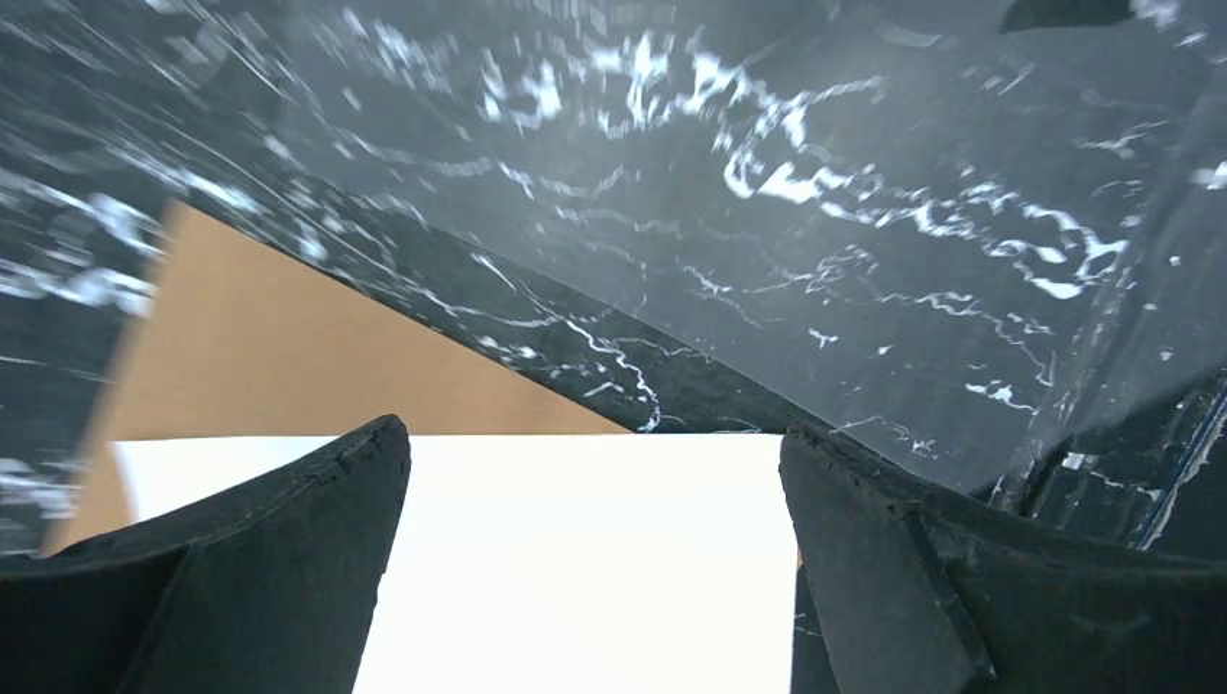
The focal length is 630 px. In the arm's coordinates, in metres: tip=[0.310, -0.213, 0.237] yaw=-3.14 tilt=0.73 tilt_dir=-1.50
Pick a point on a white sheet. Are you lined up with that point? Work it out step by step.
White sheet: pixel (589, 577)
Spot straight below the gripper: (618, 330)
Offset right in the picture ≈ -0.016 m
Offset up in the picture ≈ -0.151 m
Picture right, in the arm's axes = (cos(yaw), sin(yaw)) = (cos(-3.14), sin(-3.14)) = (-1.000, -0.002)
Picture up, in the arm's axes = (-sin(yaw), cos(yaw)) = (0.002, -1.000)
Move = offset right * picture right + offset up * picture up = -0.016 * (-1.000, -0.002) + (-0.151) * (0.002, -1.000) = (0.016, 0.151) m
Target = tip + move = (0.310, -0.213) + (0.016, 0.151) = (0.326, -0.062) m
Length of the move = sqrt(0.016^2 + 0.151^2) = 0.152 m
Lined up (within 0.02 m)? 0.152 >= 0.02, so no
